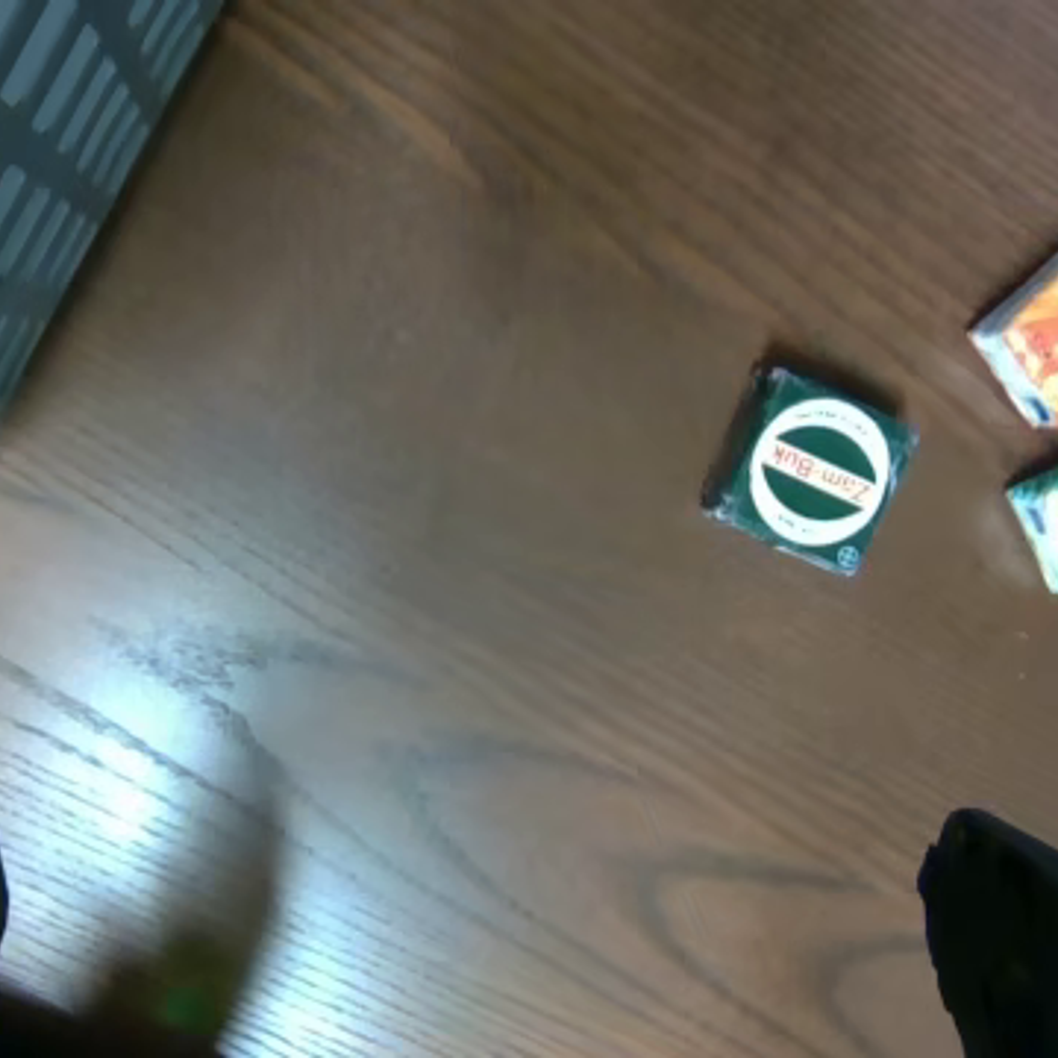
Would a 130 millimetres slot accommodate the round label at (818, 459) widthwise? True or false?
True.
